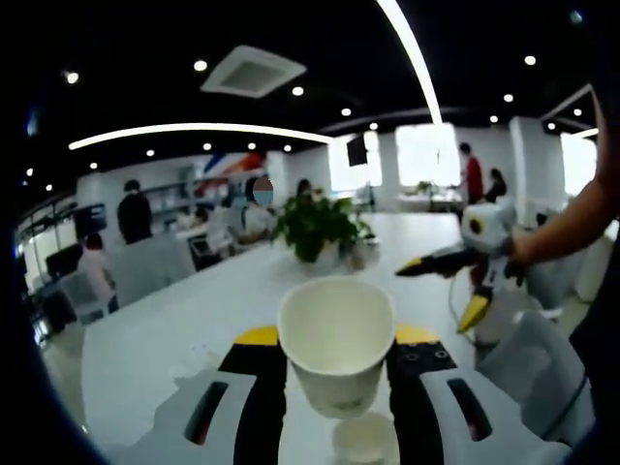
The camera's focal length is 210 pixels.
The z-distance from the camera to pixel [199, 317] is 0.5 meters.
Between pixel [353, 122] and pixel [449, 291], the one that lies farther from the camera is pixel [353, 122].
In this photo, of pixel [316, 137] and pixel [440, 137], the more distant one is pixel [316, 137].
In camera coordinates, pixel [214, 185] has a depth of 4.8 meters.
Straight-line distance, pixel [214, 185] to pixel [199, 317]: 5.2 meters.
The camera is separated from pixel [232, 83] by 1.7 meters.
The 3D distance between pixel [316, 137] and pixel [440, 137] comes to 3.5 meters.
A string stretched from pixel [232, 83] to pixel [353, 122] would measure 3.6 meters.
